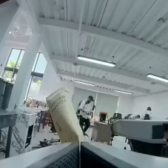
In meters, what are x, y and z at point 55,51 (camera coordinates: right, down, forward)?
(-0.989, -1.162, 3.815)

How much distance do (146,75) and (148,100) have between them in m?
1.499

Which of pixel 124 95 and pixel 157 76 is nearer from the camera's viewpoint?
pixel 157 76

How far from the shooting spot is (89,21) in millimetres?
2215

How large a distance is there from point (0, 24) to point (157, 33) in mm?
3111

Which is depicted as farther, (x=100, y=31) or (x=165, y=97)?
(x=165, y=97)

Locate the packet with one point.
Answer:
[64,114]

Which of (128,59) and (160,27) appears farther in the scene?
(128,59)

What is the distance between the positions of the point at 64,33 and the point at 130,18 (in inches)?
64.56

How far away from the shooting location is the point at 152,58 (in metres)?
3.023

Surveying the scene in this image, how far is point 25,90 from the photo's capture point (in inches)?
92.58

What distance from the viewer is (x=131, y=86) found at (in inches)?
201.47

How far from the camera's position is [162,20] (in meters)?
1.704

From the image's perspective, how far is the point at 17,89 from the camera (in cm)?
217.3

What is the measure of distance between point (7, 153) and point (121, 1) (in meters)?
2.790

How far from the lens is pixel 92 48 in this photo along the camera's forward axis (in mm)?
3260

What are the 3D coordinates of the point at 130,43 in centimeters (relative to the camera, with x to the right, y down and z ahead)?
(104.5, -89.9, 235.2)

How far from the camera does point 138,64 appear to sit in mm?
3600
